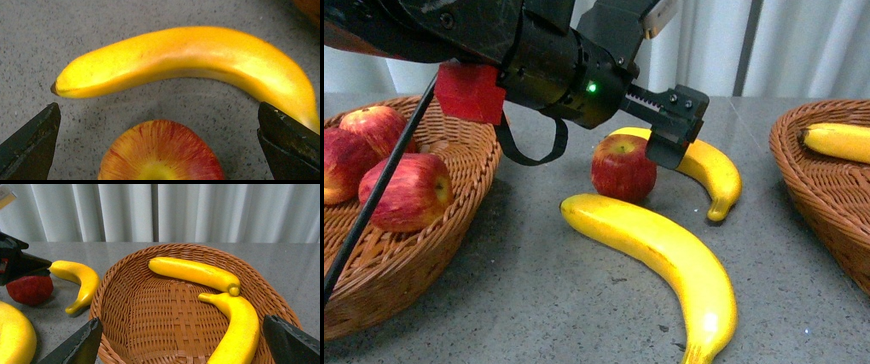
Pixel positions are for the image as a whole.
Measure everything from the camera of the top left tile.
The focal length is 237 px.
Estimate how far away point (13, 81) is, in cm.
21.5
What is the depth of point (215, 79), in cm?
19.0
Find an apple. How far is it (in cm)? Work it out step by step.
Pixel: (160, 160)
Endpoints: (103, 157), (216, 157)
Size in the image = 216 − 103 = 113 px
Real size ≈ 5.4 cm
Depth = focal length × real size / size in the image = 237 × 5.4 / 113 = 11.3 cm
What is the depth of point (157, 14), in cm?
23.1
